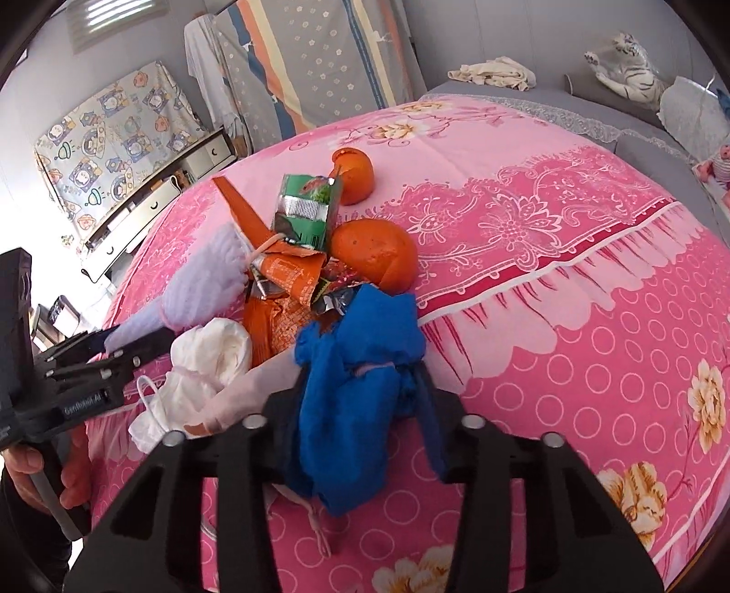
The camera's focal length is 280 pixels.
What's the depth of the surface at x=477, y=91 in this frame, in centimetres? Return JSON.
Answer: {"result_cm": 101.4}
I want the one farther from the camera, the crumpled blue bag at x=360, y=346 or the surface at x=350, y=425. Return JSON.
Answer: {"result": "crumpled blue bag at x=360, y=346"}
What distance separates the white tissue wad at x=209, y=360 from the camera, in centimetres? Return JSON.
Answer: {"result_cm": 12.1}
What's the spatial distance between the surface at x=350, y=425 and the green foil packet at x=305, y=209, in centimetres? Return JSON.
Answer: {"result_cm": 13.4}
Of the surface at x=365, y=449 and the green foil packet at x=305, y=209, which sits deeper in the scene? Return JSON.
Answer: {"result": "green foil packet at x=305, y=209"}
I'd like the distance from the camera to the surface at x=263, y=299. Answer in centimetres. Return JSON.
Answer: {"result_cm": 15.5}
